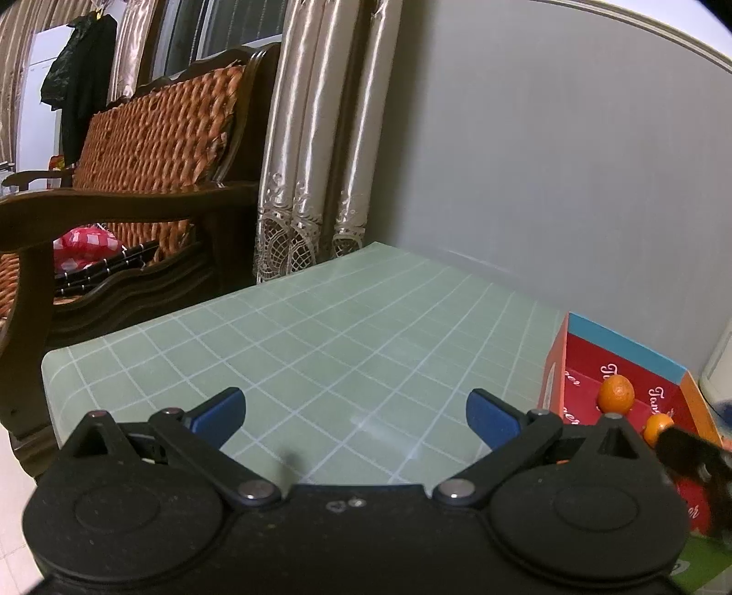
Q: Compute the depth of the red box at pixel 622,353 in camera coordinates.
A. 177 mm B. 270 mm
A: B
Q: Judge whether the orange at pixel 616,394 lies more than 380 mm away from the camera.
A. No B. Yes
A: A
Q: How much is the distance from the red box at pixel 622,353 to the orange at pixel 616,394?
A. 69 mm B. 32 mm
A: A
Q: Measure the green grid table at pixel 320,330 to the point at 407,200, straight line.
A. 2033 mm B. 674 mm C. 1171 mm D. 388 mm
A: D
